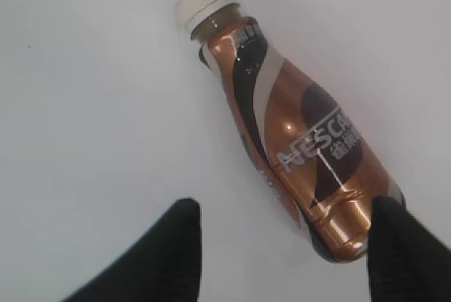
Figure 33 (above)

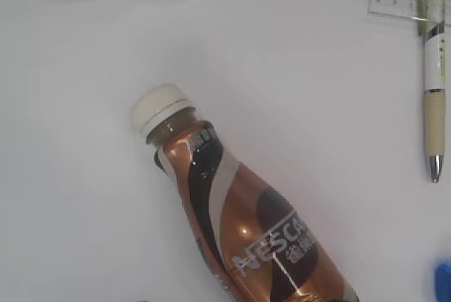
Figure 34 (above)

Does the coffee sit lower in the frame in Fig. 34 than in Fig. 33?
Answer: yes
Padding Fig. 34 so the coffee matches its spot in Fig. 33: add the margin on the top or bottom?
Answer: bottom
